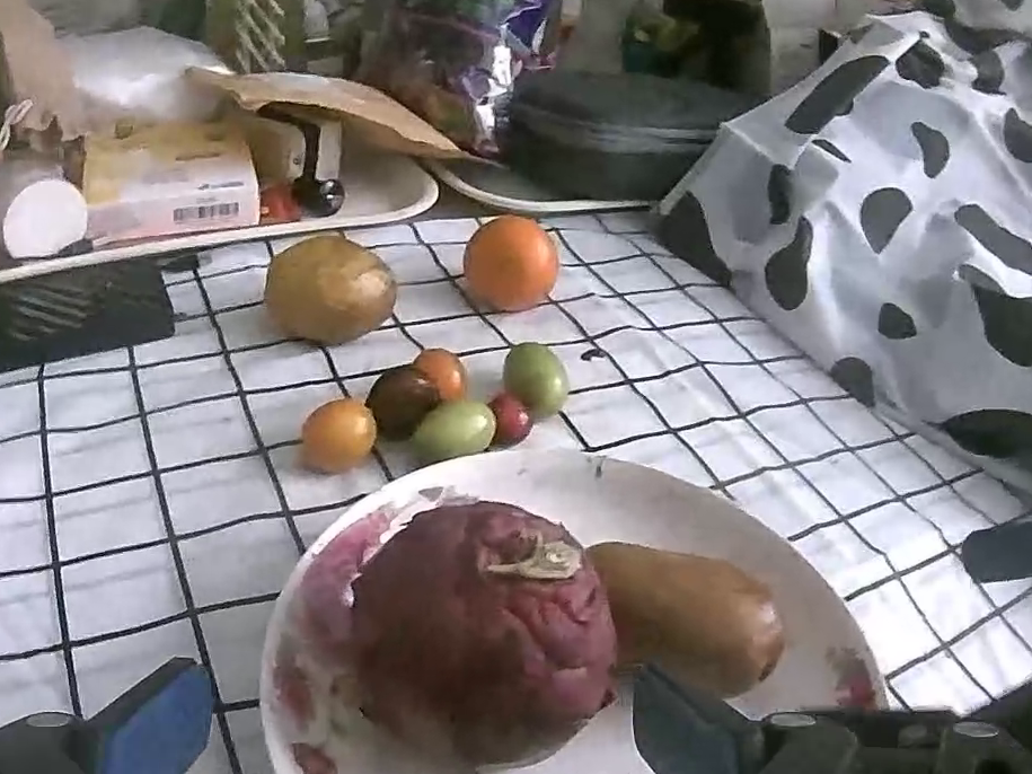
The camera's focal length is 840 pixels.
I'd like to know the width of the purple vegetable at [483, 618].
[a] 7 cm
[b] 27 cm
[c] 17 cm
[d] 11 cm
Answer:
[a]
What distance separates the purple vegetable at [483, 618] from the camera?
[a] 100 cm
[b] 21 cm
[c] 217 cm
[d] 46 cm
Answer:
[b]
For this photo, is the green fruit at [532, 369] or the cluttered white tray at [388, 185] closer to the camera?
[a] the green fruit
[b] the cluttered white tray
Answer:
[a]
